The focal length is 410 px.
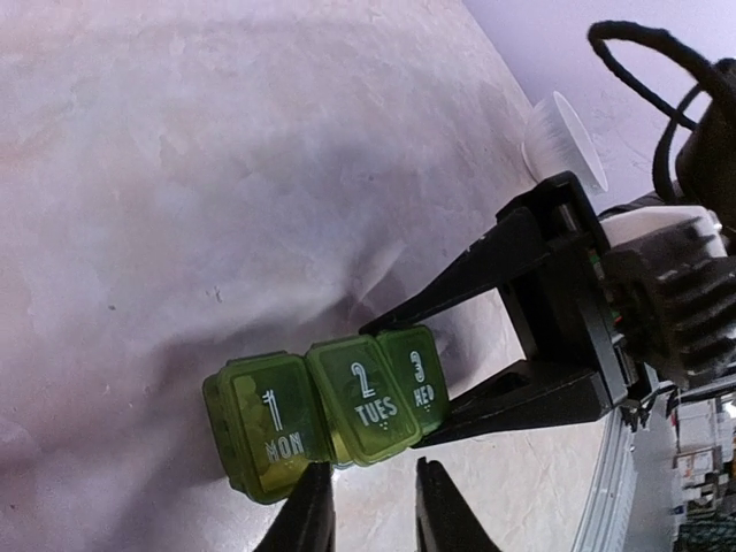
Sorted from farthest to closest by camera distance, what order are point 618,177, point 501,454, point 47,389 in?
point 618,177 → point 501,454 → point 47,389

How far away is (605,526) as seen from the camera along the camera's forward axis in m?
0.291

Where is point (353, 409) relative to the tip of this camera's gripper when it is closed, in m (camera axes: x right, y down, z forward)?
(-0.006, -0.011, 0.023)

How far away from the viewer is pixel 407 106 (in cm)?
26.3

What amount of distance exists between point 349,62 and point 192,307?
187 millimetres

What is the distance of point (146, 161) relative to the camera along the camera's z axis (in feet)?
0.417

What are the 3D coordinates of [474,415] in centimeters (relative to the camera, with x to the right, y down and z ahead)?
(3.9, 5.2, 14.2)

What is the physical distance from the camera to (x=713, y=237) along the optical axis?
65 millimetres

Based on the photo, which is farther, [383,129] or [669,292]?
[383,129]

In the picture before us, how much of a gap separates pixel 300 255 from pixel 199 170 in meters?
0.053

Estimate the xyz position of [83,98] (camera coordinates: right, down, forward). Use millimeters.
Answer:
(-105, -66, 114)

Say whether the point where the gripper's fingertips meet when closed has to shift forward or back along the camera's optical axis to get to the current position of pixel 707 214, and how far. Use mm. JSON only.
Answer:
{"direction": "back", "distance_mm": 22}

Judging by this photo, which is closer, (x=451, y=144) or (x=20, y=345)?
(x=20, y=345)

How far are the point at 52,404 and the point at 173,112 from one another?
11.5 centimetres

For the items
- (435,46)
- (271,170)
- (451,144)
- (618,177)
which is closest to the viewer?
(271,170)

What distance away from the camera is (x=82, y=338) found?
0.097 metres

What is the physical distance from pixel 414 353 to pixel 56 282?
0.405 feet

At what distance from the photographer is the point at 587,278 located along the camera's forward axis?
0.450ft

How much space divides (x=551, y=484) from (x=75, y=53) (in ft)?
1.192

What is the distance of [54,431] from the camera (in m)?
0.083

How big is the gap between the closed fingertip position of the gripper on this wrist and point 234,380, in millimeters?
45

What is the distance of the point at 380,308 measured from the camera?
18.4cm

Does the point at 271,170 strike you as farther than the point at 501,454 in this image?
No

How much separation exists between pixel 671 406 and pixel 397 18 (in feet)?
2.634

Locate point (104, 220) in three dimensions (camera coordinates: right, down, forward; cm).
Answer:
(-8.6, -1.8, 11.1)

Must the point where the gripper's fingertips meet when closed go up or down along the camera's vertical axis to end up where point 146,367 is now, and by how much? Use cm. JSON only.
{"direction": "up", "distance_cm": 2.3}

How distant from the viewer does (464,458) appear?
7.48 inches
